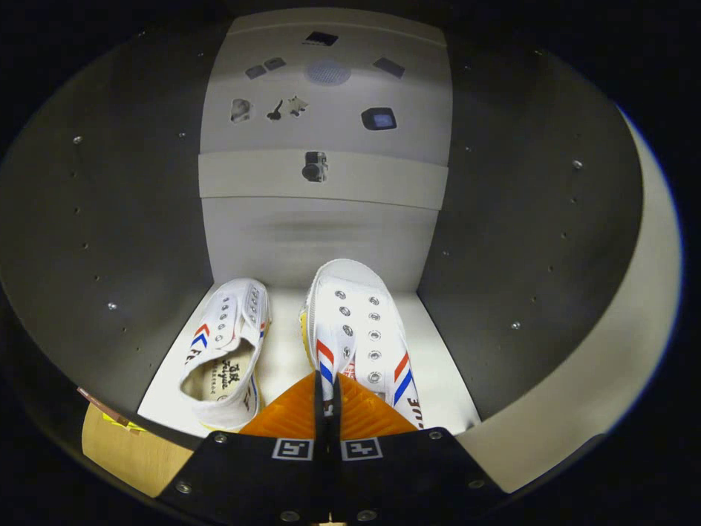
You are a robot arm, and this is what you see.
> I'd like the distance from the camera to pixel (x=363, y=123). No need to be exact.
Depth: 26 cm.
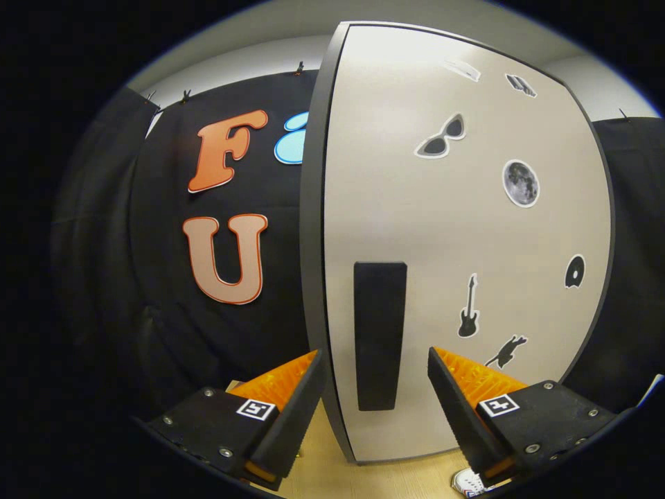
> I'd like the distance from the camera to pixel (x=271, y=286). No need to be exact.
Depth: 59 cm.
